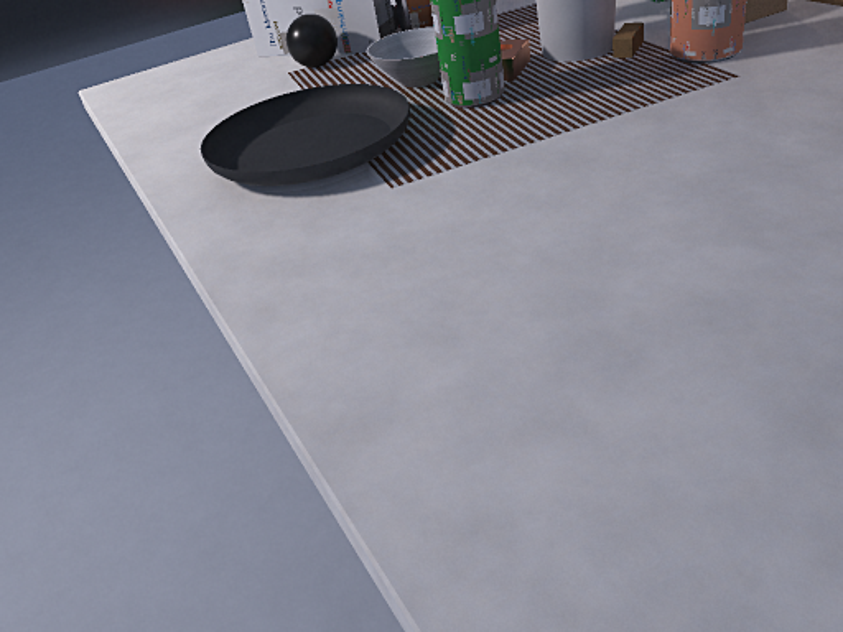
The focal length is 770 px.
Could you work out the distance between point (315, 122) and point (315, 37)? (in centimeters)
Around 18.9 cm.
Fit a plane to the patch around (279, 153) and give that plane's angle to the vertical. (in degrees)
Around 90°.
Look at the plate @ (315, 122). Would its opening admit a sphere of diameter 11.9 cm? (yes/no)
Yes.
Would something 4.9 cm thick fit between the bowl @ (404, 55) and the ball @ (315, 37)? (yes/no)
Yes.
